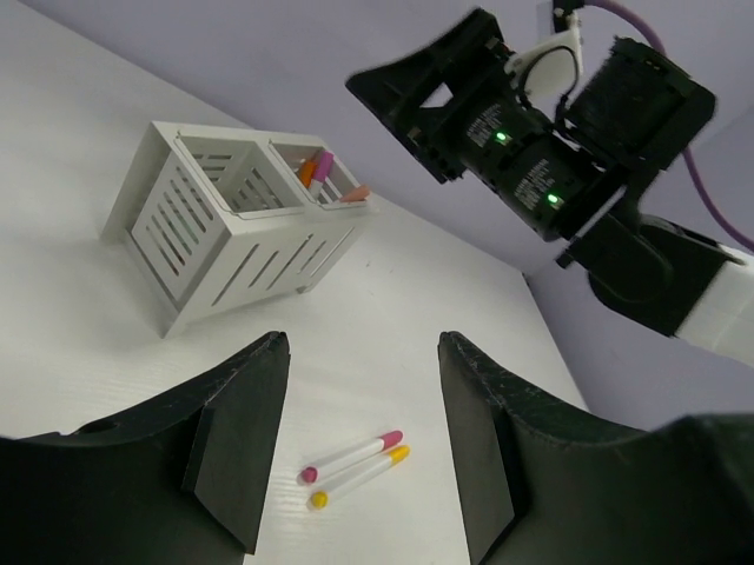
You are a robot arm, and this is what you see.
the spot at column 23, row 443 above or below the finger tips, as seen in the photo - below
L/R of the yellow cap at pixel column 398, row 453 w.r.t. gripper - right
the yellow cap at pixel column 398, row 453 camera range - 0.441 m
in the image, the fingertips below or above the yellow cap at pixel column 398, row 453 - above
